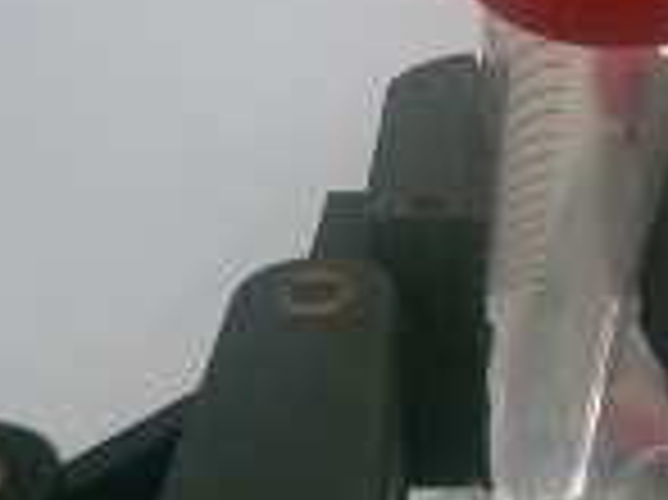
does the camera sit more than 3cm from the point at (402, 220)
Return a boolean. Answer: true
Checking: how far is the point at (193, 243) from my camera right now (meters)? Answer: 0.322m or so.
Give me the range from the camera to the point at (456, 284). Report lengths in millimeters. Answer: About 76mm.
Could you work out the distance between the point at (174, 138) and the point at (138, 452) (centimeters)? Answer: Around 29.3cm, point to point.
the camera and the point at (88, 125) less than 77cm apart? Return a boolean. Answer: true
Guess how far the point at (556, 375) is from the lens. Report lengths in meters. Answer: It's roughly 0.091m from the lens.
